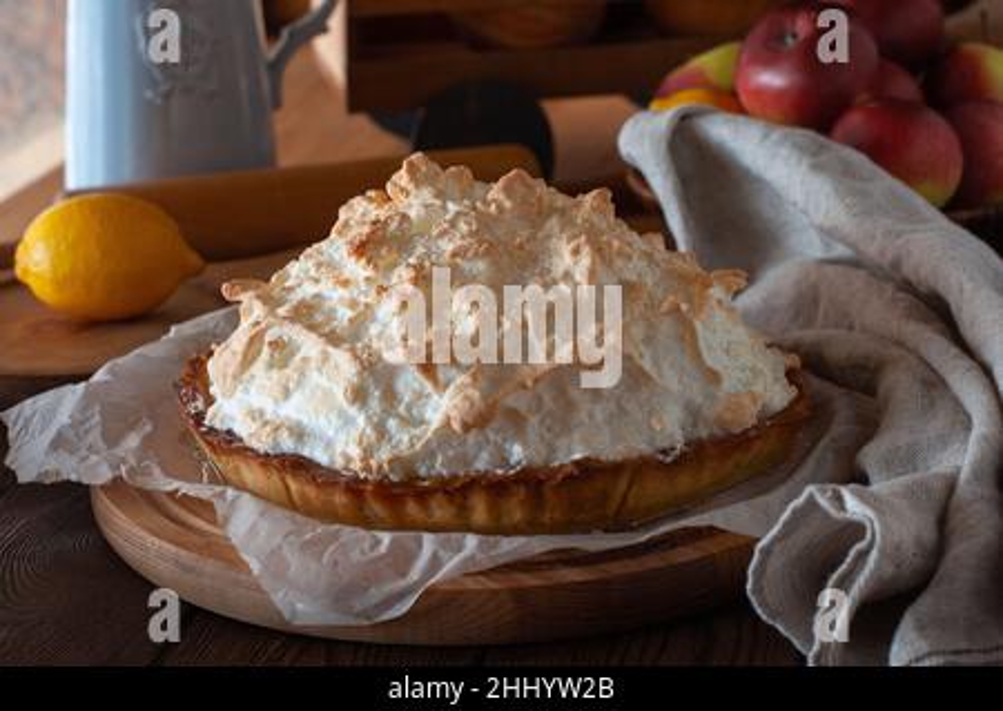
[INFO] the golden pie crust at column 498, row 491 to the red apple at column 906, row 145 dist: 41.2 cm
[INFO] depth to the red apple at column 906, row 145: 124.3 cm
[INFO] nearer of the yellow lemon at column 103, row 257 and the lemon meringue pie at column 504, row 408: The lemon meringue pie
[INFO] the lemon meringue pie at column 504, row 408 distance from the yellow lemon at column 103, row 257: 33.6 cm
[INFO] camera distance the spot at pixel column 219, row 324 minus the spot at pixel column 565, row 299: 17.8 cm
